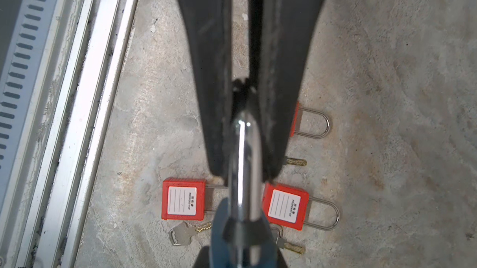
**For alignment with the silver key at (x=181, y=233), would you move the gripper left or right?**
left

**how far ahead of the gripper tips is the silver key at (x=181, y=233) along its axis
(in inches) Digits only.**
5.9

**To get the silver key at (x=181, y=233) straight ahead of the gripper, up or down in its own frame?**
down

